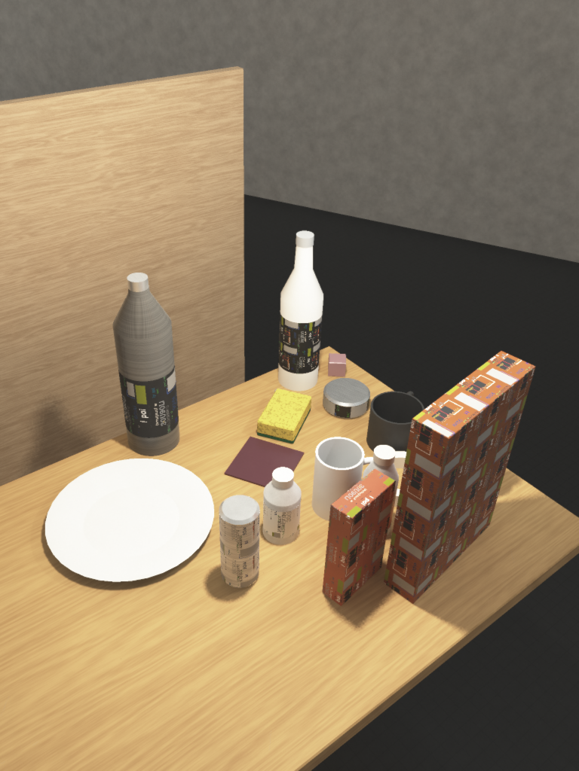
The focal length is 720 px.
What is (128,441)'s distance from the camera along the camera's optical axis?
121.4 centimetres

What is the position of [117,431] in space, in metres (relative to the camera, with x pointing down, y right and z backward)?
(0.105, -0.396, -1.667)

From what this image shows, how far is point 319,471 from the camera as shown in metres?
1.06

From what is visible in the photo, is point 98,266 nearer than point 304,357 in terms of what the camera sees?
No

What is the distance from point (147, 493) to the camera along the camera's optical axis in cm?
112.7

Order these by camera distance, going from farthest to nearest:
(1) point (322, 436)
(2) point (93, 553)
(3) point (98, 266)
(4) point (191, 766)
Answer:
(3) point (98, 266)
(1) point (322, 436)
(2) point (93, 553)
(4) point (191, 766)

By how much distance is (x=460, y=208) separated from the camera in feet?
12.70

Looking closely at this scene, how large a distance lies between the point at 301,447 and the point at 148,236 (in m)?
0.56

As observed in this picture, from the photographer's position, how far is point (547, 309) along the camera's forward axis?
3.37 metres

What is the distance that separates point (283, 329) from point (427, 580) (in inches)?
20.62

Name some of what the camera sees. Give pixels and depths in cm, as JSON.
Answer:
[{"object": "mug", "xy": [393, 412], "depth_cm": 126.6}, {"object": "box", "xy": [454, 472], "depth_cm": 87.0}]

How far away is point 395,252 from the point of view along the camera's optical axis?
3.79 metres

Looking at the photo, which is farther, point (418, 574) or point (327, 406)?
point (327, 406)

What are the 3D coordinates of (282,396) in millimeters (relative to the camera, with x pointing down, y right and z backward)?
(20, -13, -1292)

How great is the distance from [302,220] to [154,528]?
3.24 m

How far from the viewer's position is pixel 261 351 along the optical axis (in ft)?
9.85

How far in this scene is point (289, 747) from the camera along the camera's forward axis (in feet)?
2.69

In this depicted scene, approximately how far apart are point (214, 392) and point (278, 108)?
2671mm
